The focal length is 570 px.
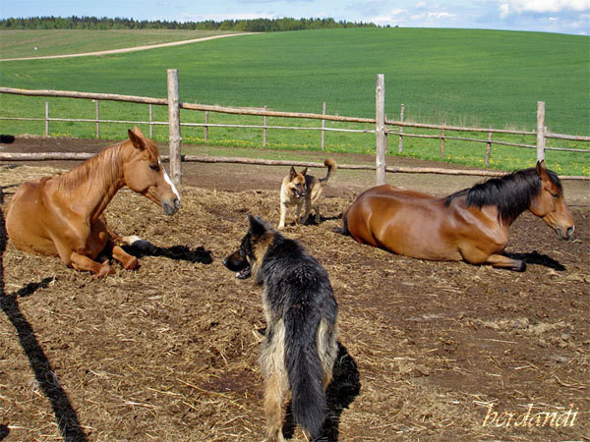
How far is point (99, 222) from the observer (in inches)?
251

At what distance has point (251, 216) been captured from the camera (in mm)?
4066

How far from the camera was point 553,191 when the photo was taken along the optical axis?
286 inches

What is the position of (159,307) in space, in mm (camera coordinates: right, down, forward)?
(-1247, 802, 5301)

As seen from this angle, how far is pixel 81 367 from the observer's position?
161 inches

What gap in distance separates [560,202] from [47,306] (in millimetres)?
6101

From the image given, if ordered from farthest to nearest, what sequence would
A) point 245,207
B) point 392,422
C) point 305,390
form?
1. point 245,207
2. point 392,422
3. point 305,390

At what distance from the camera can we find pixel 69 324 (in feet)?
15.9

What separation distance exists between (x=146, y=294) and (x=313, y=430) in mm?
3126

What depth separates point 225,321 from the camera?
4.98 meters

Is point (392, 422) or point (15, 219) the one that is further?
point (15, 219)

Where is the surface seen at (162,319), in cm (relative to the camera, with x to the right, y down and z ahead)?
(-116, 87, 505)

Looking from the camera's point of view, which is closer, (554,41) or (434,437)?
(434,437)

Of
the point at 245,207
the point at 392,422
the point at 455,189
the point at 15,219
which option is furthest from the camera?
the point at 455,189

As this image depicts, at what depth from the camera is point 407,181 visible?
46.5 ft

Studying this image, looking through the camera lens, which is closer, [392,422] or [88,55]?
[392,422]

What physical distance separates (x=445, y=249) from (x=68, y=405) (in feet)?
16.8

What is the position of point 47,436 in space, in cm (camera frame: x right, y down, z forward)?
(-141, 123, 328)

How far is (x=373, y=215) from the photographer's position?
7949 mm

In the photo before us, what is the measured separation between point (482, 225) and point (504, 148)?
2047cm

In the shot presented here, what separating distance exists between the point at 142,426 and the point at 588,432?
8.98 ft

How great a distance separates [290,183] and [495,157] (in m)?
16.8

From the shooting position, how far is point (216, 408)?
3.69 metres
